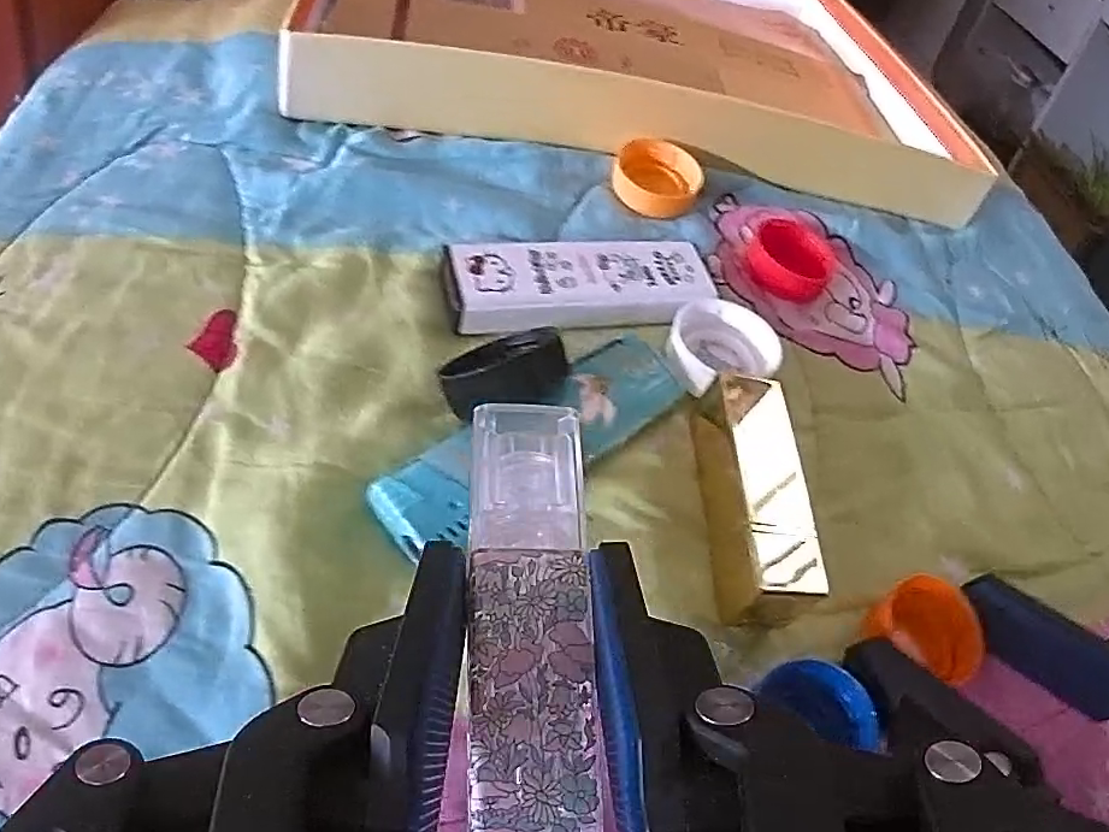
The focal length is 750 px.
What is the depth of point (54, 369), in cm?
15.5
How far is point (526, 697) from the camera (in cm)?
9.8
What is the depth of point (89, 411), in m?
0.15
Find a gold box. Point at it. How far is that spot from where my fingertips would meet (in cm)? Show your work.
Where the fingertips would meet: at (529, 564), depth ≈ 13.1 cm
Gold box: at (770, 570), depth ≈ 14.6 cm
Ahead = object depth - fingertip depth = 14.6 - 13.1 = 1.5 cm
Right of the fingertips ≈ 5.0 cm
Down from the fingertips ≈ 0.7 cm
Distance = √(ahead² + right² + down²) = √(1.5² + 5.0² + 0.7²) = 5.3 cm
